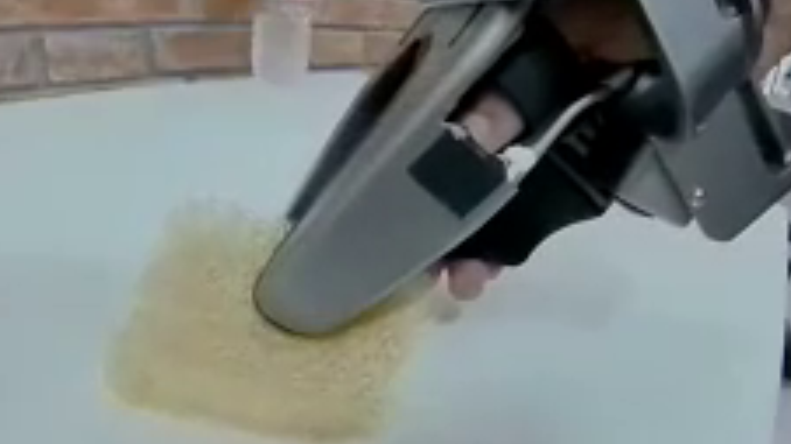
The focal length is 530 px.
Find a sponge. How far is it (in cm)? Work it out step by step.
Pixel: (197, 351)
Opposite edges: (140, 290), (394, 382)
Size in the image = sqrt((394 - 140)^2 + (382 - 290)^2) = 270 px
Actual size ≈ 8.2 cm
Distance = focal length * actual size / size in the image = 530 * 8.2 / 270 = 16.1 cm
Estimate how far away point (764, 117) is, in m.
0.12
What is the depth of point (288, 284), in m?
0.14
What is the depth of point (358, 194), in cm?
12.4
